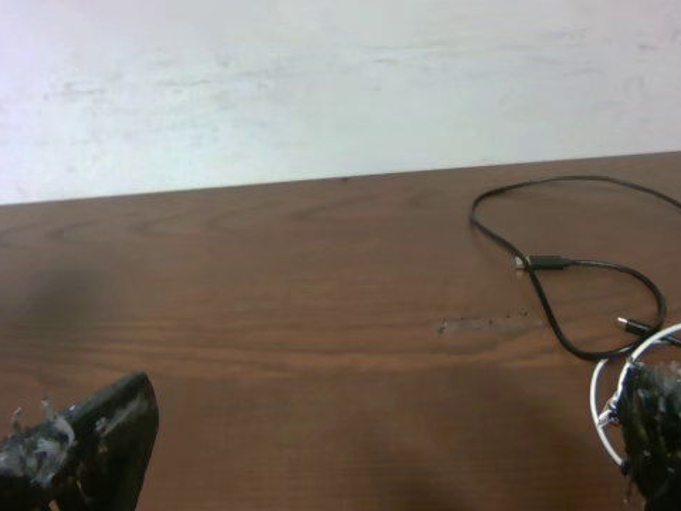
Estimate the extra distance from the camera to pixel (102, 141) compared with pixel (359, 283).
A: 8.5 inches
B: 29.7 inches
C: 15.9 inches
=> A: 8.5 inches
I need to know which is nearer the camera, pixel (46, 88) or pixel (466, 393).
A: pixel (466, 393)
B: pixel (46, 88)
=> A: pixel (466, 393)
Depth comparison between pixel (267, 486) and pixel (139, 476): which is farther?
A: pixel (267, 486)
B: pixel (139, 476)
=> A: pixel (267, 486)
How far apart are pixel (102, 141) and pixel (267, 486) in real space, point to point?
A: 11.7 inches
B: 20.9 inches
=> B: 20.9 inches
